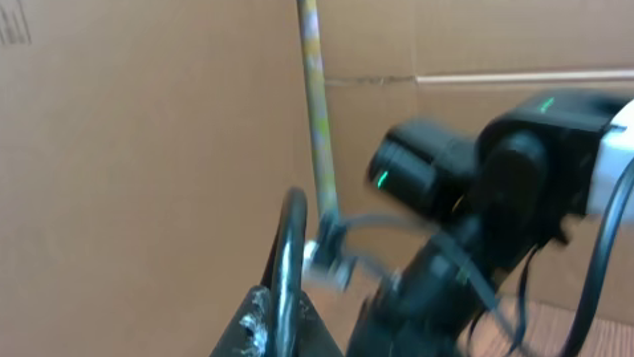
Which is farther from the spot the photo was taken from, pixel 133,171 or pixel 442,280? Tell me briefly.
Pixel 133,171 lies farther out.
Which is farther from the spot the photo was taken from, pixel 455,321 or pixel 365,40? Tell me briefly.
Pixel 365,40 lies farther out.
Which is farther from the spot the photo was taken from, pixel 447,220 or pixel 141,340? Tell me briefly.
Pixel 141,340 lies farther out.
does the camera sit more than 0.5 m from pixel 397,161
True or false?
False.
Pixel 455,321 is how far from pixel 447,220? Tell me briefly.
My estimate is 0.072 m.
Please give distance of pixel 133,171 from pixel 141,340. Tell me briefly.
roughly 0.264 m
